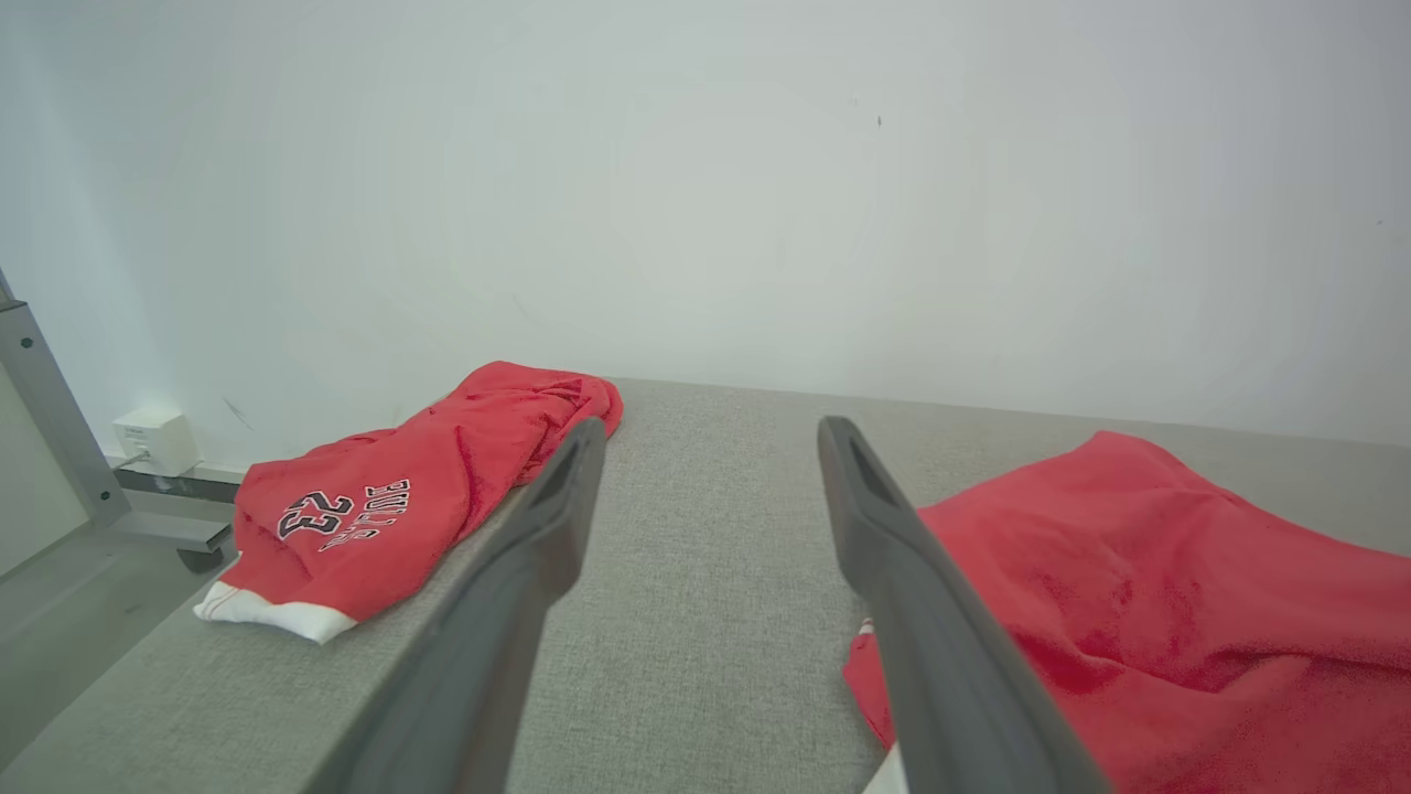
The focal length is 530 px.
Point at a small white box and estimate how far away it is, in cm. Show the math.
Pixel: (154, 428)
Edges: (148, 408), (165, 475)
Size in the image = √((165 - 148)² + (475 - 408)²) = 69 px
True size ≈ 10.6 cm
Distance from the camera = focal length × true size / size in the image = 530 × 10.6 / 69 = 81.4 cm
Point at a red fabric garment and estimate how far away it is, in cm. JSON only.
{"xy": [355, 511], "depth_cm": 29.7}
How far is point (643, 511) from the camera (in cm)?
32.5
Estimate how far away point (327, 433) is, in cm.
77.4
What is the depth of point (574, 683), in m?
0.230
